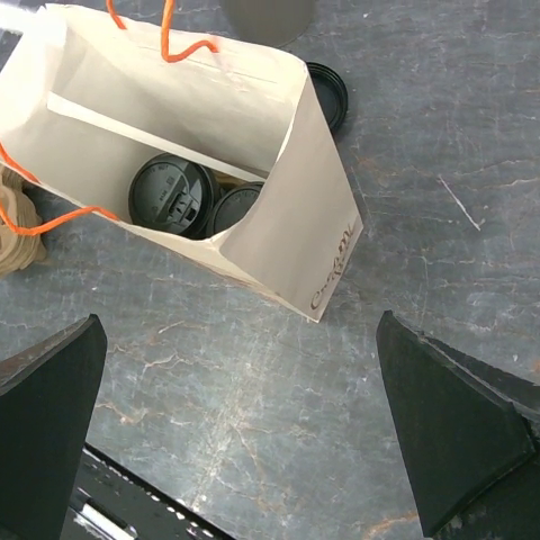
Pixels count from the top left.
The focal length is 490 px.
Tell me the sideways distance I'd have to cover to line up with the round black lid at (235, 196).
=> 0.007 m to the left
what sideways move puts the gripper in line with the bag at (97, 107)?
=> 0.122 m to the left
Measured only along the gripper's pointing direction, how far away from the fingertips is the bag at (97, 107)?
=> 0.280 m
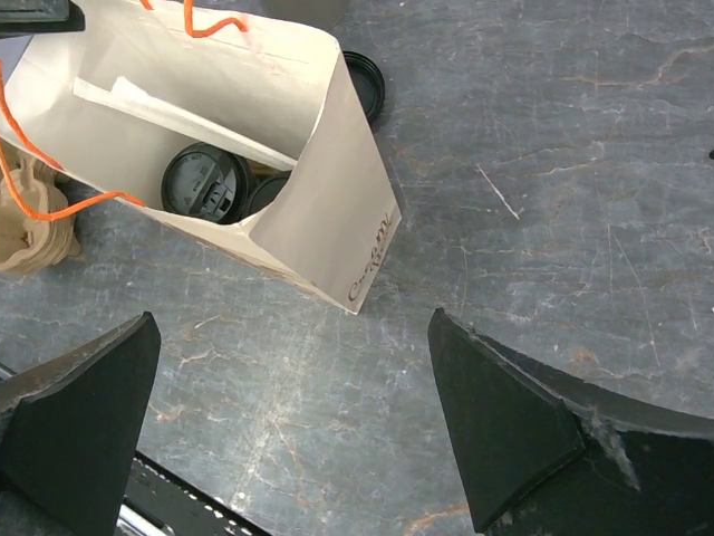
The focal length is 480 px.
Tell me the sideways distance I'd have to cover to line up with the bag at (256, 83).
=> 0.028 m to the left
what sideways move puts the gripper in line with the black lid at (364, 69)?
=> 0.074 m to the right
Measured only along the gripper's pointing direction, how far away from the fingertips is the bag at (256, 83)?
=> 0.238 m
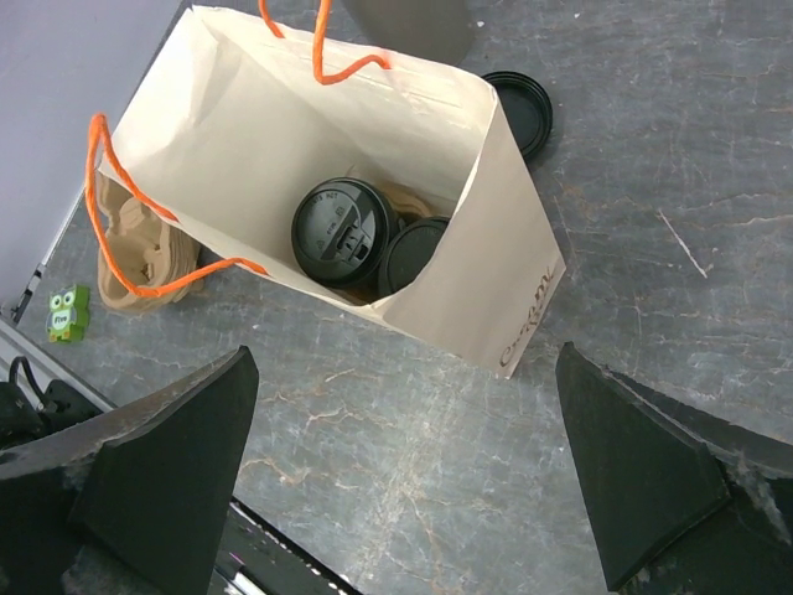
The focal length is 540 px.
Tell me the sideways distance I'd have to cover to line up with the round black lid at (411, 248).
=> 0.002 m to the right
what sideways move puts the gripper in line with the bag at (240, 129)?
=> 0.118 m to the left
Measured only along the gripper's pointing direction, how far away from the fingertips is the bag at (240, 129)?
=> 0.248 m
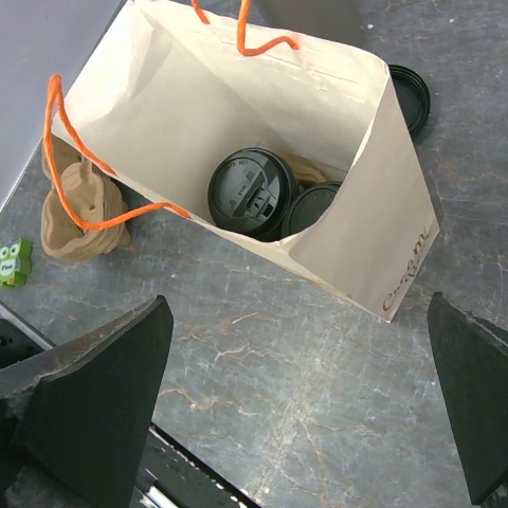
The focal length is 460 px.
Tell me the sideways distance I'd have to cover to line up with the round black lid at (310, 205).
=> 0.008 m to the right
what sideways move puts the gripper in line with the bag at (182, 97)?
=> 0.102 m to the left
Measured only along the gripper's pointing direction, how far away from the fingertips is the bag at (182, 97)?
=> 0.268 m
